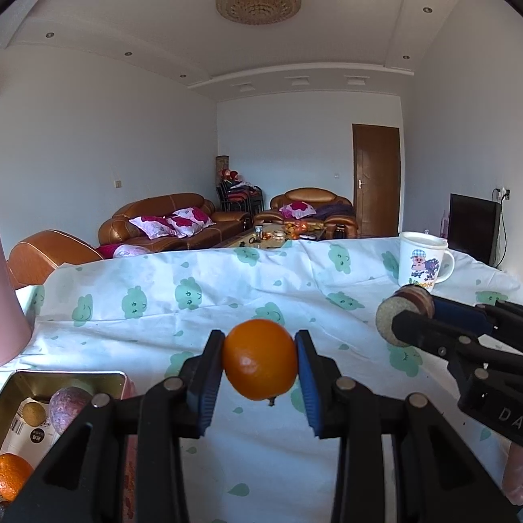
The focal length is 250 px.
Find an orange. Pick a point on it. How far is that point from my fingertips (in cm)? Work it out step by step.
Where the fingertips would meet: at (259, 339), depth ≈ 13.1 cm
Orange: at (258, 355), depth ≈ 10.0 cm
Forward = object depth - fingertip depth = 10.0 - 13.1 = -3.1 cm
Right of the fingertips ≈ 0.0 cm
Down from the fingertips ≈ -0.1 cm
Straight-line distance = √(forward² + right² + down²) = √((-3.1)² + 0.0² + (-0.1)²) = 3.1 cm
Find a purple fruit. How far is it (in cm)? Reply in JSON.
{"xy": [68, 402], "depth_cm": 12.5}
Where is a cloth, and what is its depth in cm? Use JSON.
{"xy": [260, 467], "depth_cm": 13.6}
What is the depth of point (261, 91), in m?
3.605
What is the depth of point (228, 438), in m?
0.161
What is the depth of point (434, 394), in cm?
17.4
